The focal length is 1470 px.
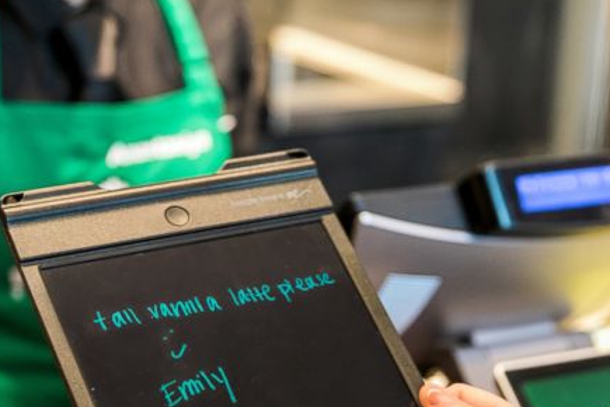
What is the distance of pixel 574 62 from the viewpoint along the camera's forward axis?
3848 millimetres

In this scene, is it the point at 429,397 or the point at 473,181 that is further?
the point at 473,181

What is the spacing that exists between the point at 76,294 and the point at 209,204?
0.45 ft

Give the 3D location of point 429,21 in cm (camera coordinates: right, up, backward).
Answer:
(28, 41, -335)

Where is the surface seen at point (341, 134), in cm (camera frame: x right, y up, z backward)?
(8, 14, -307)

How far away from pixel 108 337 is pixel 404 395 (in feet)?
0.71

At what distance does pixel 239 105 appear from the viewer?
73.9 inches

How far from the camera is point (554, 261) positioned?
56.4 inches

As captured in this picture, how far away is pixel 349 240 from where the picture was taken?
1.21m

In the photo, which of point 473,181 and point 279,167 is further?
point 473,181

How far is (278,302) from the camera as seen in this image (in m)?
1.05

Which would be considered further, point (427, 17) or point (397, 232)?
point (427, 17)

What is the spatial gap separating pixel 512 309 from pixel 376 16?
2.16 meters

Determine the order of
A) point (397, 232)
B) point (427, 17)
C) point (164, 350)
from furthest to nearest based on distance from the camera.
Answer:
point (427, 17)
point (397, 232)
point (164, 350)

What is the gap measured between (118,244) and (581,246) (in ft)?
1.89

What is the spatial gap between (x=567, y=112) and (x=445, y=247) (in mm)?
2661

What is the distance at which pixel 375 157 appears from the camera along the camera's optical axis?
10.3 ft

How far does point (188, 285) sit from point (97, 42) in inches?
30.0

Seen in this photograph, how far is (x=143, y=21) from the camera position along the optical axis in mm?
1794

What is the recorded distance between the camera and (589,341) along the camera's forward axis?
1.51m

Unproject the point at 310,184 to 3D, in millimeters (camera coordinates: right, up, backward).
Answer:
(4, 15, -1136)

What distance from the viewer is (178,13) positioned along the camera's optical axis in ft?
5.92

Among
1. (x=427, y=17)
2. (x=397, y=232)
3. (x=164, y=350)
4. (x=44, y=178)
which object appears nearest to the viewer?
(x=164, y=350)
